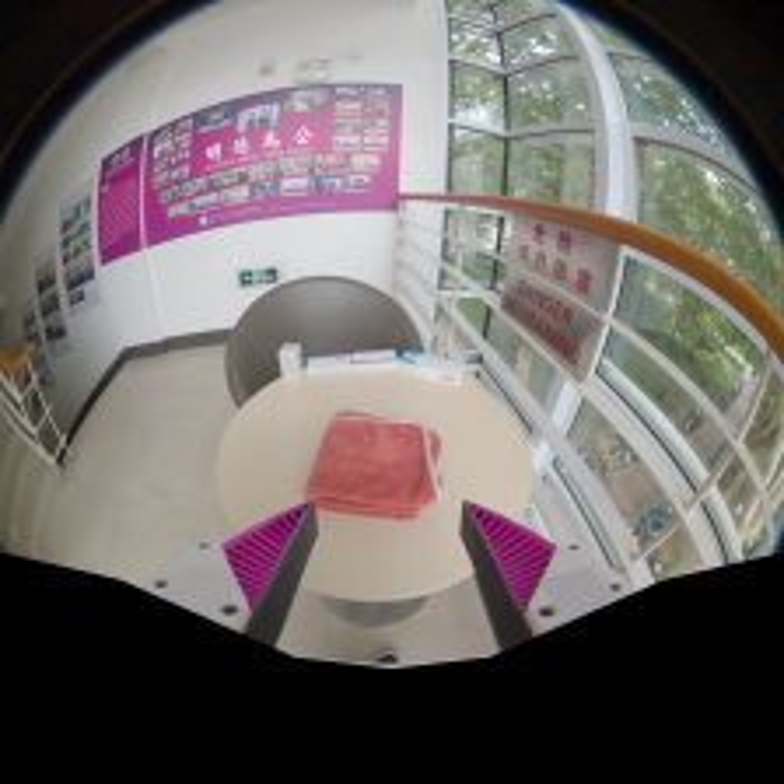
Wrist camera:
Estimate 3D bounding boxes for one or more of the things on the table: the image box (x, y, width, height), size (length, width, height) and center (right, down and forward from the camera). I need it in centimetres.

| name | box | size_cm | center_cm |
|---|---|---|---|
| red folded towel | [304, 410, 140, 108] | [19.1, 15.8, 5.7] | [-1.9, 12.0, 47.0] |

